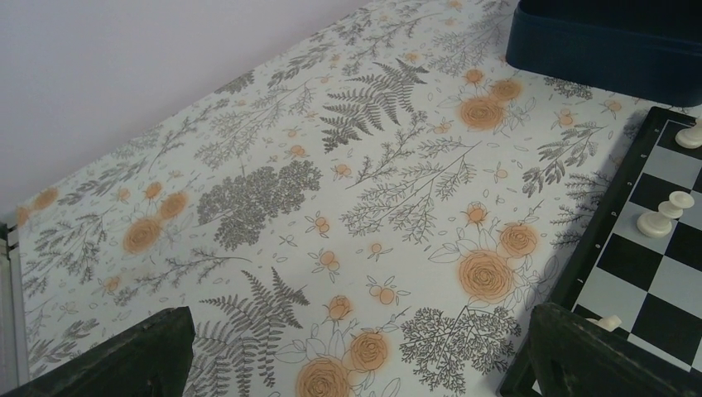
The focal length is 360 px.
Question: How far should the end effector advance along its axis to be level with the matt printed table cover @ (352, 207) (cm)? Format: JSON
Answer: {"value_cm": 22}

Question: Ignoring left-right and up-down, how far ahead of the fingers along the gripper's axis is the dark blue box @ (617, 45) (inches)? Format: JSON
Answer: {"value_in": 11}

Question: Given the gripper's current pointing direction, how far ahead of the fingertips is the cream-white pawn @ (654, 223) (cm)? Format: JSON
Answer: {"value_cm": 15}

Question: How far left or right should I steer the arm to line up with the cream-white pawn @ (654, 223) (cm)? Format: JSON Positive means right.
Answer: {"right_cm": 21}

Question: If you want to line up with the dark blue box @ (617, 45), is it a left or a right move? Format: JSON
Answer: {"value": "right"}

